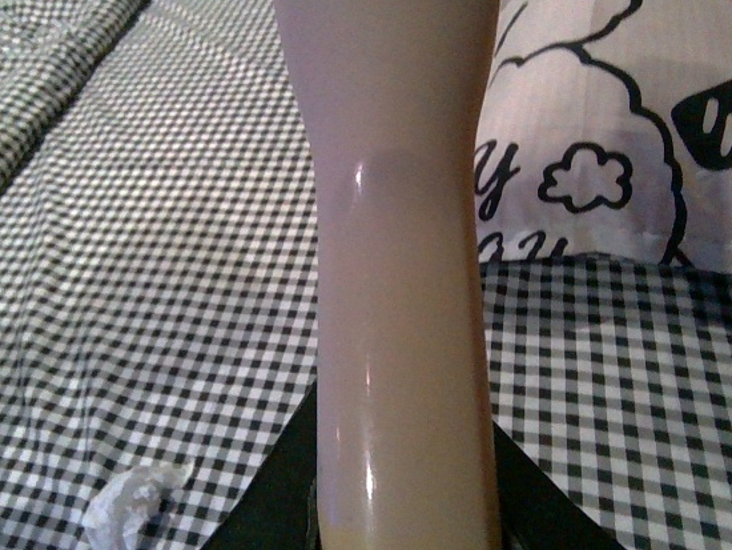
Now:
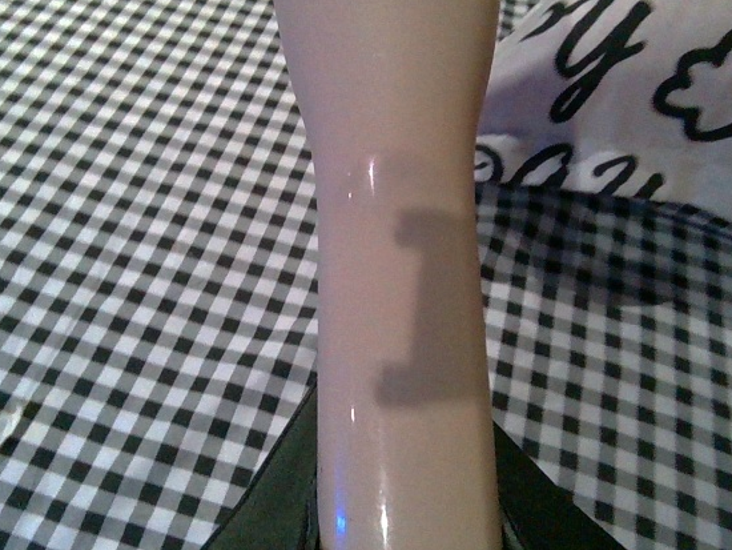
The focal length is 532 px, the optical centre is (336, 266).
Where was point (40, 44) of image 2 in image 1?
[164, 233]
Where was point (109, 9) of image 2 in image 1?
[202, 200]
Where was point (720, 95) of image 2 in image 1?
[578, 185]
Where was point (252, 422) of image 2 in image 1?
hidden
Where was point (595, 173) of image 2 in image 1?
[520, 246]
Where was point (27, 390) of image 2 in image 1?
[194, 450]
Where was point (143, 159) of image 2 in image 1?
[239, 294]
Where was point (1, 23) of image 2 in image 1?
[139, 225]
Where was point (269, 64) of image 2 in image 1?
[309, 213]
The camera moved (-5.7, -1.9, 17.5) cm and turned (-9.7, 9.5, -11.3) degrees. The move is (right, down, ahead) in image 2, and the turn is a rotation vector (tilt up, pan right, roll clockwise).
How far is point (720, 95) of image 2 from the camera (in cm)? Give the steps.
Same point in image 1: (578, 185)
Lens distortion: small
Corrected for the turn = (578, 185) rotated by (9.7, -9.5, 11.3) degrees = (504, 138)
Shift in x = 504 - 720 = -216 px
Pixels from centre = 504 - 336 = 168 px
Depth = (focal length * move right - pixels from centre * move ahead) / shift = (532 * (-5.7) - 168 * 17.5) / (-216) = (-3032.4 - 2940) / (-216) = -5972.4 / (-216) = 27.6 cm
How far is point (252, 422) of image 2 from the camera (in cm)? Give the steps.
Same point in image 1: hidden, so can't triangulate
Depth by eye: about 29.1 cm
